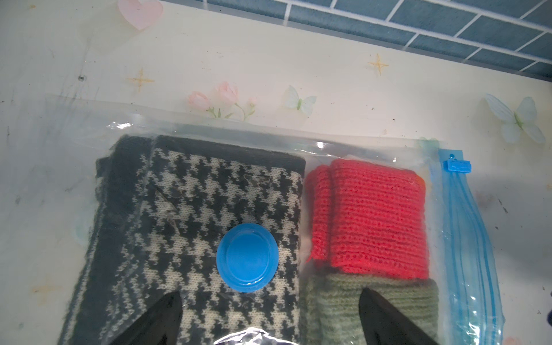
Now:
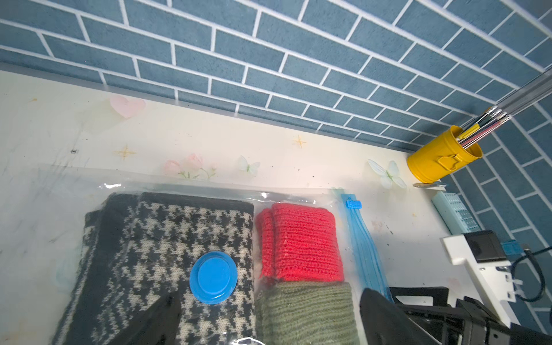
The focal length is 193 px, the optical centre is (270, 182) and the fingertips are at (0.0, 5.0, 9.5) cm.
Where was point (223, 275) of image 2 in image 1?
[260, 255]
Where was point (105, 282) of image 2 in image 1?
[119, 248]
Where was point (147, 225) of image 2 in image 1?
[163, 181]
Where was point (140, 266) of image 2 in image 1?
[156, 234]
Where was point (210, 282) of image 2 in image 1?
[242, 263]
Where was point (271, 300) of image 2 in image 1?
[322, 296]
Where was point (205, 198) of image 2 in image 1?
[239, 147]
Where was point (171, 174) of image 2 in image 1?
[197, 112]
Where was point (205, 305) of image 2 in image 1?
[235, 291]
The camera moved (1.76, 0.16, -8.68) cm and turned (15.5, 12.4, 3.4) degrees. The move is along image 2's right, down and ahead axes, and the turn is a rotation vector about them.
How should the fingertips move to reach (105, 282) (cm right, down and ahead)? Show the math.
Match in image 1: (119, 248)
Lens distortion: small
Corrected for the turn = (119, 248) rotated by (-15.5, -12.4, -3.4) degrees = (4, 359)
Parallax in x = 4 − 105 = -101 px
Pixels from centre = 4 − 270 = -266 px
Depth = (focal length × move right − pixels from centre × move ahead) ÷ parallax = (193 × 1.76 − (-266) × (-8.68)) ÷ (-101) = (339.68 − 2308.88) ÷ (-101) = -1969.2 ÷ (-101) = 19.5 cm
Right of the camera ≈ -16.6 cm
Down from the camera ≈ 9.3 cm
Offset = (right, down, depth) − fingertips = (-16.6, 9.3, 19.5) − (0.0, 5.0, 9.5) = (-16.6, 4.3, 10.0) cm
Would the fingertips close on that exact spot? no
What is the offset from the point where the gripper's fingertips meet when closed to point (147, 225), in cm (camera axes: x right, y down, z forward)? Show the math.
Match in image 1: (163, 181)
Lens distortion: small
Corrected for the turn = (163, 181) rotated by (-15.5, -12.4, -3.4) degrees = (95, 248)
Parallax in x = 95 − 147 = -52 px
Pixels from centre = 95 − 270 = -175 px
Depth = (focal length × move right − pixels from centre × move ahead) ÷ parallax = (193 × 1.76 − (-175) × (-8.68)) ÷ (-52) = (339.68 − 1519) ÷ (-52) = -1179.32 ÷ (-52) = 22.7 cm
Right of the camera ≈ -14.5 cm
Down from the camera ≈ 4.6 cm
Offset = (right, down, depth) − fingertips = (-14.5, 4.6, 22.7) − (0.0, 5.0, 9.5) = (-14.5, -0.4, 13.2) cm
Would the fingertips close on that exact spot? no
